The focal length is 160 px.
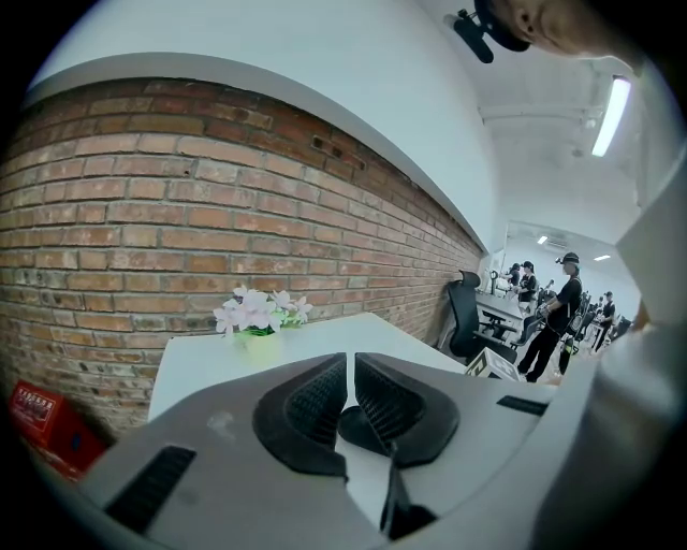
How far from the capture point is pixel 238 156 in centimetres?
32.1

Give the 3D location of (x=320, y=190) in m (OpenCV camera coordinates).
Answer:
(-0.086, -0.270, 0.488)

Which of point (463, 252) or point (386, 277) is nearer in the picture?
point (386, 277)

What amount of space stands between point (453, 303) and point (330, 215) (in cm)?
130.4

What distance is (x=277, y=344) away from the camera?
0.378 meters

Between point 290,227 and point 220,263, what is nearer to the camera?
point 220,263

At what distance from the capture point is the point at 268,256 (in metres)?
0.446

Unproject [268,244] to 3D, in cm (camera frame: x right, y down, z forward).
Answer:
(-22.6, -8.6, 43.9)

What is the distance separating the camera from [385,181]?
64.1 cm

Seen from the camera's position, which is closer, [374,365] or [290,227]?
[374,365]

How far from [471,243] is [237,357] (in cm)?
239.0

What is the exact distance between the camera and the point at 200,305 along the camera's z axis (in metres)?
0.353

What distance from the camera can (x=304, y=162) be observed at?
0.429m

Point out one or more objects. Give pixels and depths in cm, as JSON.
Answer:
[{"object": "office chair", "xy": [464, 312], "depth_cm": 128.8}]

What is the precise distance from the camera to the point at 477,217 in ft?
3.965

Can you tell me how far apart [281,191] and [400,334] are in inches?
26.17

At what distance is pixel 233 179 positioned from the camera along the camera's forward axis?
1.096ft

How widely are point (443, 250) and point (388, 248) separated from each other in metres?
0.731
